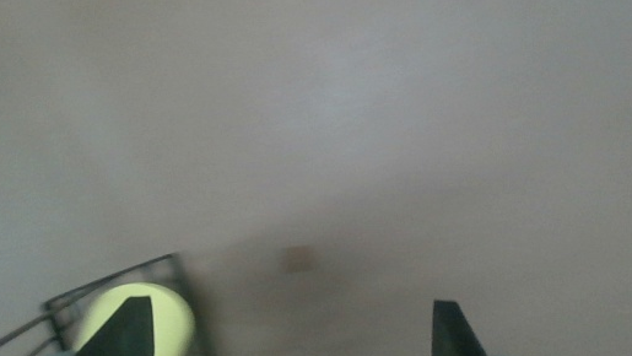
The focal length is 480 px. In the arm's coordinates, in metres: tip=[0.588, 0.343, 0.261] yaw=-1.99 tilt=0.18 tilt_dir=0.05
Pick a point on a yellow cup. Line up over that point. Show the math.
Yellow cup: at (167, 333)
Where the gripper would land: (338, 216)
Gap right in the picture ≈ -0.120 m
Gap up in the picture ≈ -0.073 m
Picture right, in the arm's axes = (cos(yaw), sin(yaw)) = (cos(-1.99), sin(-1.99)) = (-0.407, -0.913)
Picture up, in the arm's axes = (-sin(yaw), cos(yaw)) = (0.913, -0.407)
Move = gap right × picture right + gap up × picture up = -0.120 × (-0.407, -0.913) + (-0.073) × (0.913, -0.407) = (-0.018, 0.139) m
New position = tip + move = (0.588, 0.343) + (-0.018, 0.139) = (0.570, 0.482) m
Length of the move = √((-0.018)² + 0.139²) = 0.140 m
Lined up already (within 0.02 m)? 0.140 ≥ 0.02, so no
